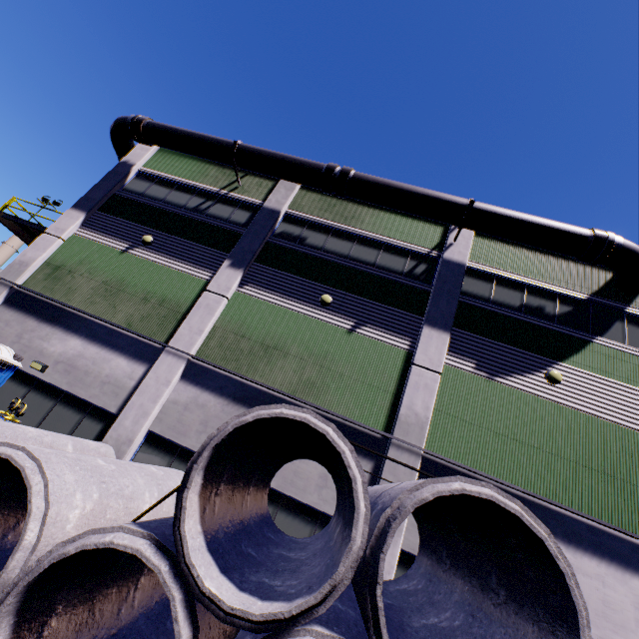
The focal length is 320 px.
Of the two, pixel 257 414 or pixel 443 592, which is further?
pixel 443 592

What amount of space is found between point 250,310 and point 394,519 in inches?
377

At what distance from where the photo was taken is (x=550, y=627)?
124 inches

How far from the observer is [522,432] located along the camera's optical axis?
9727 millimetres

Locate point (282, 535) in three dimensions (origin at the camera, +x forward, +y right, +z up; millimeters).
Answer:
(7254, -850, -4908)

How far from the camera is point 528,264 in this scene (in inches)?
502

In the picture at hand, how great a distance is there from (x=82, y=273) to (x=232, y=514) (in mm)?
12379

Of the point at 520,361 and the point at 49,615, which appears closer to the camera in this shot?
the point at 49,615

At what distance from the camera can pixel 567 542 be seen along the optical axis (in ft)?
27.6

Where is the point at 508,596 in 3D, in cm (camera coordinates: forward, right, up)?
(389, 231, -338)

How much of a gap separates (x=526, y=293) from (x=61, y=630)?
14.6m

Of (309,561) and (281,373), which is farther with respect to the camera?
(281,373)

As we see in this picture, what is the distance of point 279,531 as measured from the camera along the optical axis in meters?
7.46

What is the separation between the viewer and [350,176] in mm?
12805

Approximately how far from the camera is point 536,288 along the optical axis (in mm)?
12320

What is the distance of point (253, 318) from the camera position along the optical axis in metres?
11.7

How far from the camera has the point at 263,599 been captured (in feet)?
10.7

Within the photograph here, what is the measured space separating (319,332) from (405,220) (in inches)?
261

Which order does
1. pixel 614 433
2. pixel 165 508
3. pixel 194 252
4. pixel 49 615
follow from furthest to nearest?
pixel 194 252
pixel 614 433
pixel 165 508
pixel 49 615

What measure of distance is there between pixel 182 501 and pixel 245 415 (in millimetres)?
1049

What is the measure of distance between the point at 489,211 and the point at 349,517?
11847 millimetres

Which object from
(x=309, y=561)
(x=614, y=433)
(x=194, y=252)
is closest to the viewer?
(x=309, y=561)

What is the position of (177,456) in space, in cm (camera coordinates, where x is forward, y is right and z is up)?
(965, -430, -415)
